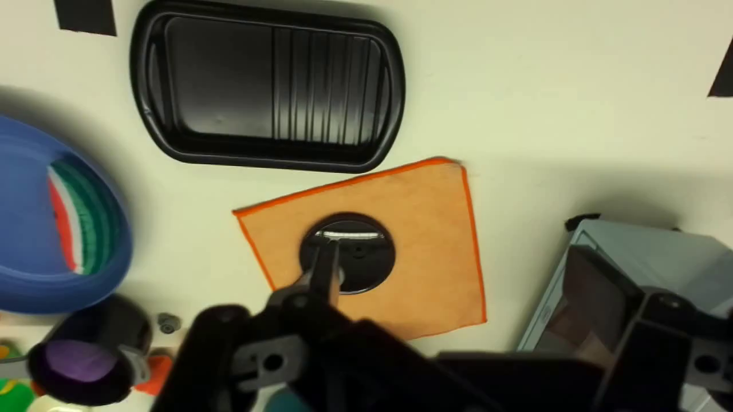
Is an orange cloth in the frame? Write 1 for yes and 0 for no.
1
Please determine how far apart pixel [106, 67] and the tabletop at [532, 126] are. Use a full sentence.
The distance from pixel [106, 67] to the tabletop at [532, 126] is 44.6 centimeters.
Of pixel [256, 322] and pixel [220, 55], which sits deeper in the scene? Use a full sentence.
Between pixel [256, 322] and pixel [220, 55], the greater distance from the camera belongs to pixel [220, 55].
Distance of pixel [39, 47] from the lens? Use a full sentence.
Relative to the camera, pixel [39, 47] sits at a depth of 39.5 centimeters.
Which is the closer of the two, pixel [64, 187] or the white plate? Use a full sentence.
I can't spot any white plate.
